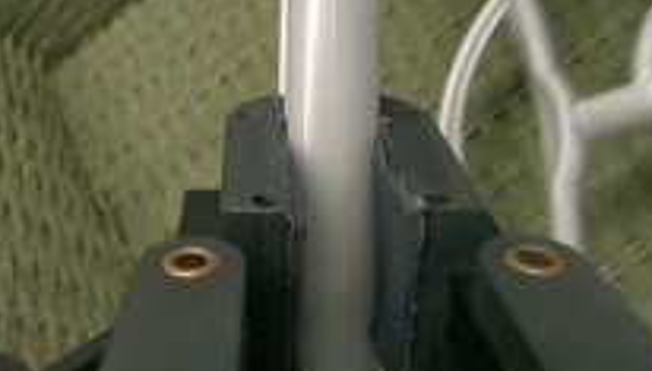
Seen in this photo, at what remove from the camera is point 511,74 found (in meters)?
0.29

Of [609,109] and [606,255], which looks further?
[606,255]

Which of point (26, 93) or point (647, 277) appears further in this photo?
point (26, 93)

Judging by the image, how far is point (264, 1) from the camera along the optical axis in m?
0.34

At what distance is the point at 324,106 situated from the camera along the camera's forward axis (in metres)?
0.10

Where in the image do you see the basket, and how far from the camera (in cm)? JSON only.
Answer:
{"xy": [42, 36], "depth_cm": 35.9}

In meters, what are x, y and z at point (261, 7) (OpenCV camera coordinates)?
(-0.033, -0.090, 0.340)

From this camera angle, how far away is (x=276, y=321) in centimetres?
8.1

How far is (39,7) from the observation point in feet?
1.14

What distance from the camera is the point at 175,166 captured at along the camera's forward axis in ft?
1.08

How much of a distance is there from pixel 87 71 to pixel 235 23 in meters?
0.09

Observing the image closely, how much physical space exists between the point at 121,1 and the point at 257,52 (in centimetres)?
9.7

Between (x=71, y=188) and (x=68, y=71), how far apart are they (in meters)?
0.09

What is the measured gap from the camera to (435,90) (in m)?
0.30

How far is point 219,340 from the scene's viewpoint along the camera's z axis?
0.06 metres

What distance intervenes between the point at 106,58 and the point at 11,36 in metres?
0.05

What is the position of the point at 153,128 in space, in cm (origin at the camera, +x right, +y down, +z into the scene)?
(-8.8, -2.9, 34.0)

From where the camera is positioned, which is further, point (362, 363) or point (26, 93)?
point (26, 93)
